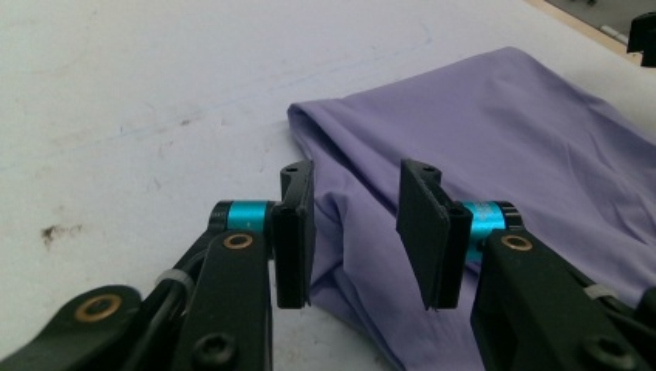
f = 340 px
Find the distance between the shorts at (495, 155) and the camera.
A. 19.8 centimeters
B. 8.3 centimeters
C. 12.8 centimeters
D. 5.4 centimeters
A. 19.8 centimeters
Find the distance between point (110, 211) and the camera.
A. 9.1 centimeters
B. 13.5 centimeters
B. 13.5 centimeters
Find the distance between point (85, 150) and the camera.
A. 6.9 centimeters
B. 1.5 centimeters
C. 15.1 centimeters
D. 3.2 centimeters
C. 15.1 centimeters
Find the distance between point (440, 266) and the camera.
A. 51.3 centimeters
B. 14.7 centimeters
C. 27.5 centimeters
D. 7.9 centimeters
D. 7.9 centimeters
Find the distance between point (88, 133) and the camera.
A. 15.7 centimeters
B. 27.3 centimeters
A. 15.7 centimeters
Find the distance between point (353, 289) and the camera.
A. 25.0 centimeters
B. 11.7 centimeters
B. 11.7 centimeters
